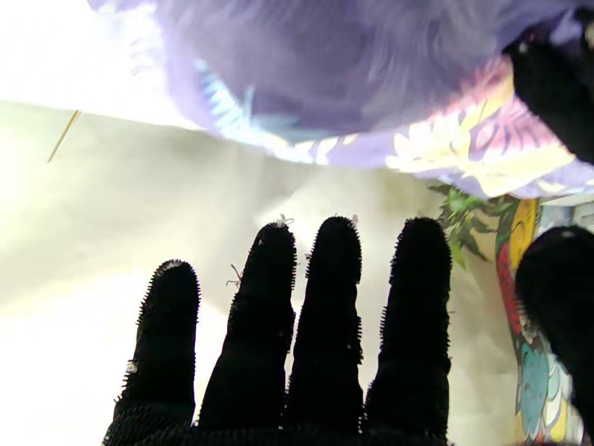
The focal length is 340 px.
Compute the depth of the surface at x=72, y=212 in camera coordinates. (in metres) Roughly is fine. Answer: 0.52
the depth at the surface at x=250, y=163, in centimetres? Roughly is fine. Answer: 72
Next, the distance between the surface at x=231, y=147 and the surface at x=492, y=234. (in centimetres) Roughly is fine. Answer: 82
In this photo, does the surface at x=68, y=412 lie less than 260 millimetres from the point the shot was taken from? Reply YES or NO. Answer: NO.
